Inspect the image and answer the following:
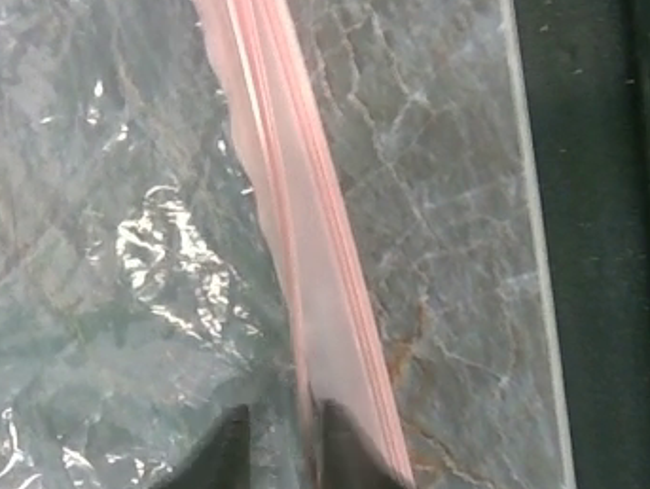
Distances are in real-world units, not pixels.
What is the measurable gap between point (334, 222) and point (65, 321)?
0.237ft

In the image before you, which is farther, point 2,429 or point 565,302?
point 2,429

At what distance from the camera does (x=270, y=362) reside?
0.156 meters

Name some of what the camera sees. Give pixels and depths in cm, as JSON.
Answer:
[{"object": "bag", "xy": [19, 253], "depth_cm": 17.2}, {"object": "zipper", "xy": [266, 139], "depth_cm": 14.4}]

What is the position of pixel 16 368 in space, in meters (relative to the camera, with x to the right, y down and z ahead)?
(-0.077, 0.031, 0.179)

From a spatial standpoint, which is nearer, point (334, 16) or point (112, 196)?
point (334, 16)

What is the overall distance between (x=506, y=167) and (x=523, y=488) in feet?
0.208

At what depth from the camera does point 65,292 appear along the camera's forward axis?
170mm

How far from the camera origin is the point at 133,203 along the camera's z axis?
0.521 feet

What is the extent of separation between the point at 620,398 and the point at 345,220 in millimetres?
61

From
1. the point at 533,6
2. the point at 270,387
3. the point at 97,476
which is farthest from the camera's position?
the point at 97,476

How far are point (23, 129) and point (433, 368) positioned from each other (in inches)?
4.01

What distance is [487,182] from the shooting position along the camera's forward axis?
13.5 centimetres

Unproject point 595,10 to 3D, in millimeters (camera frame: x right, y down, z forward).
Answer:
(43, -37, 125)

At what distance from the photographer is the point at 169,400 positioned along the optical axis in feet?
0.550

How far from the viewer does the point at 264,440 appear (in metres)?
0.160

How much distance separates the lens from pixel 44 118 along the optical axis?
0.529 feet

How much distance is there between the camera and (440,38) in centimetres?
13.2
